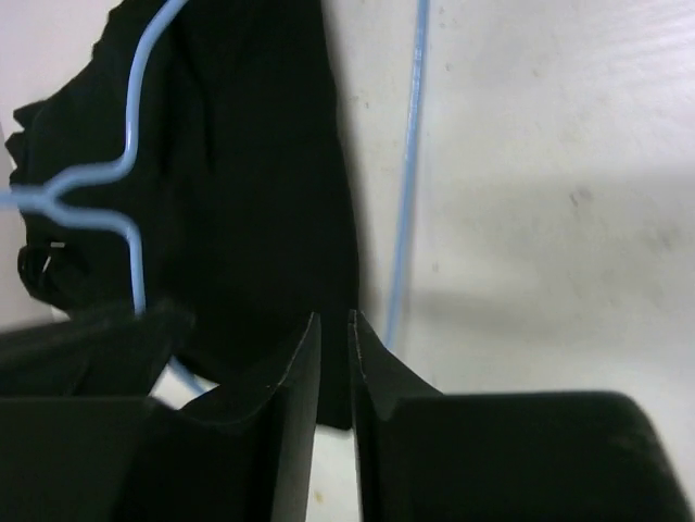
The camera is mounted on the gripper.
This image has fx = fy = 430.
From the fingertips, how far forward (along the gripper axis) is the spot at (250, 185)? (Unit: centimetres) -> 10.2 centimetres
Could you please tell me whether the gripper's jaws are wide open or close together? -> The tips of the gripper's jaws are close together.
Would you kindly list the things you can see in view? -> Black fabric, light blue hanger-like object, whitish surface, dark gripper
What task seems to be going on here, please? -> Possibly handling a garment or cloth
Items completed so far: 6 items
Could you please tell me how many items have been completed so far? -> 6 items
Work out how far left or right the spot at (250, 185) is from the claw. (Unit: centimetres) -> 5.0 centimetres left
